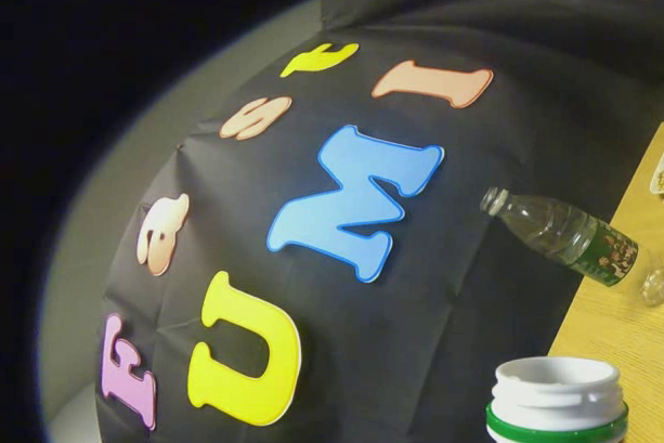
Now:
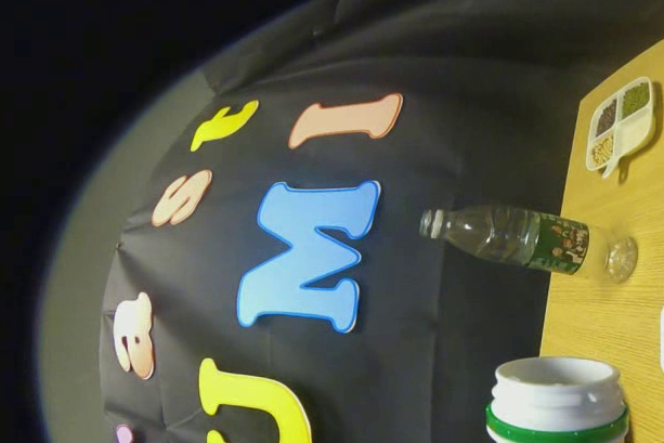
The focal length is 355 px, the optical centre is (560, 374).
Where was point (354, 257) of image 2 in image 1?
[398, 213]
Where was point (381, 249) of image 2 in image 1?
[425, 213]
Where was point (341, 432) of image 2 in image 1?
[329, 378]
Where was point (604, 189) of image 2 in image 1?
[660, 214]
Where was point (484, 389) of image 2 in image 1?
[485, 381]
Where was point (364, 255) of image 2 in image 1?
[408, 214]
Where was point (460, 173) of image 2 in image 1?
[527, 161]
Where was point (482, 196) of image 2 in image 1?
[537, 189]
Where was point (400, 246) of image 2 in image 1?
[444, 215]
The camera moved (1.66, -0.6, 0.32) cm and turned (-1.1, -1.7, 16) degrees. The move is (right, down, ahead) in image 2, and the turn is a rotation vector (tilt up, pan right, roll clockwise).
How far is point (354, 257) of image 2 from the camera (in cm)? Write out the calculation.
In image 1: (398, 213)
Lens distortion: too large to triangulate
Estimated depth ~ 55.8 cm
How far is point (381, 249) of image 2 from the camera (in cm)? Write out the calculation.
In image 1: (425, 213)
Lens distortion: too large to triangulate
Estimated depth ~ 57.2 cm
